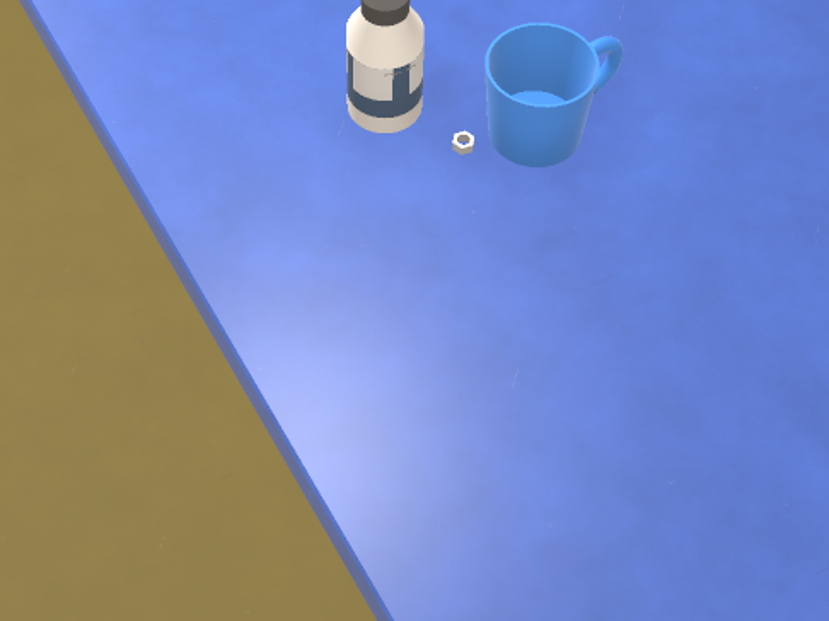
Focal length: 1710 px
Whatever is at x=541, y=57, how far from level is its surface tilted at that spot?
85 degrees.
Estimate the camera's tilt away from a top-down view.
35 degrees.
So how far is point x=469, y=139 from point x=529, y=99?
51 mm.
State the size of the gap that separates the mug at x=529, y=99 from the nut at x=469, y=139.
10 mm.
